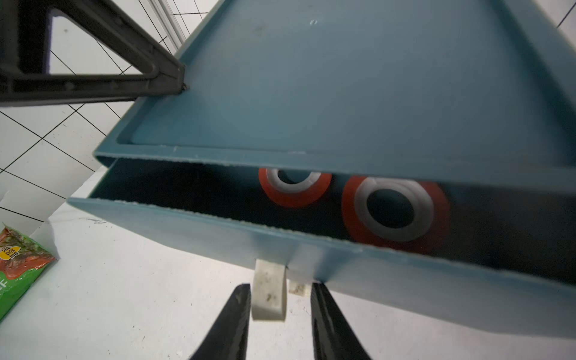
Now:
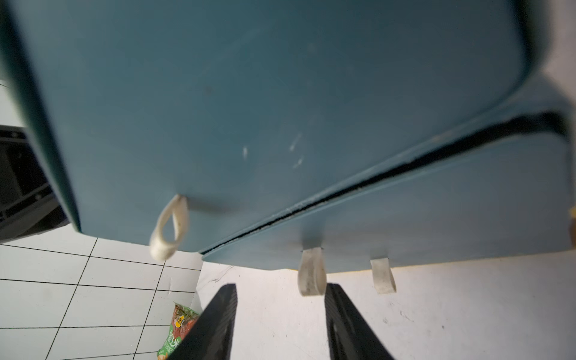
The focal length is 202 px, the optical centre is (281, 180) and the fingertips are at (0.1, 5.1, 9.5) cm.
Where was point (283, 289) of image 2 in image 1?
[201, 262]
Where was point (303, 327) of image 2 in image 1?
[214, 300]
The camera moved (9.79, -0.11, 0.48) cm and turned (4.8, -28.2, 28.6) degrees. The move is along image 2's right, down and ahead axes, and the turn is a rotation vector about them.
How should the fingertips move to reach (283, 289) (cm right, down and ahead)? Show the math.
In image 1: (201, 262)
Lens distortion: small
With the camera's turn undone = (201, 262) rotated by (-4.8, 28.2, -28.6) degrees = (353, 285)
Parallax in x = 353 - 283 = 70 px
Pixels from centre = 353 - 281 = 72 px
Depth = (focal length × move right - pixels from centre × move ahead) / parallax = (202 × 9.79 - 72 × 0.48) / 70 = (1977.58 - 34.56) / 70 = 1943.02 / 70 = 27.8 cm
Right of the camera ≈ 0.2 cm
Down from the camera ≈ 14.0 cm
From the fingertips = (right, down, depth) - fingertips = (0.2, 14.0, 27.8) - (0.1, 5.1, 9.5) = (0.1, 8.9, 18.3) cm
Would closing now pinch that exact spot? no
